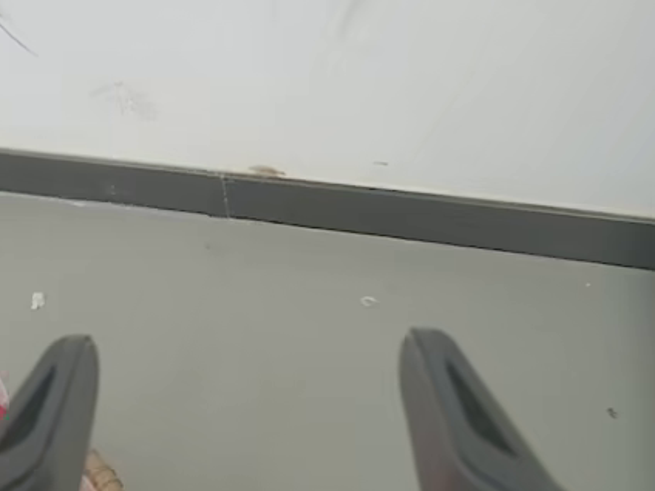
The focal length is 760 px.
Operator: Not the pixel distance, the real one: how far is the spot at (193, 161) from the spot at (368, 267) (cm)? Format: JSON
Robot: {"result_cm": 15.4}
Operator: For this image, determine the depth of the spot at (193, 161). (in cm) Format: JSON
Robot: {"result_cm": 57.6}
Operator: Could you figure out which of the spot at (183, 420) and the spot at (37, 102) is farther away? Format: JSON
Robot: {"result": "spot at (37, 102)"}
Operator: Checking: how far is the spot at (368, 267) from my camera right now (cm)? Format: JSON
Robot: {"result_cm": 57.2}
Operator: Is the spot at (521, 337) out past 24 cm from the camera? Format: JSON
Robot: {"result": true}
